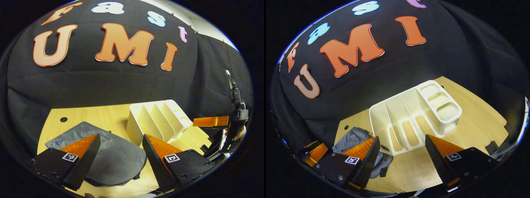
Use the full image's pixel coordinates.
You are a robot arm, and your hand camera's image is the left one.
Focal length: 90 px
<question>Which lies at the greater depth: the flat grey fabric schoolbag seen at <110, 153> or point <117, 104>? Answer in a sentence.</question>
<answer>As for the flat grey fabric schoolbag seen at <110, 153> and point <117, 104>, the farther away is point <117, 104>.</answer>
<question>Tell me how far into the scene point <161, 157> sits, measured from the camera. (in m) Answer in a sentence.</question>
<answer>The z-distance from the camera to point <161, 157> is 0.075 m.</answer>
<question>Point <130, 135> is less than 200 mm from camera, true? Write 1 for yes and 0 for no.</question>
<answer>0</answer>
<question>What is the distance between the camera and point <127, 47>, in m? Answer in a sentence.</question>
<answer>Seen from the camera, point <127, 47> lies at a depth of 0.486 m.</answer>
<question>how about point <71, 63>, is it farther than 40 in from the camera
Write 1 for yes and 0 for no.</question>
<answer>0</answer>
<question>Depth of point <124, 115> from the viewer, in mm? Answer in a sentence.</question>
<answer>The depth of point <124, 115> is 650 mm.</answer>
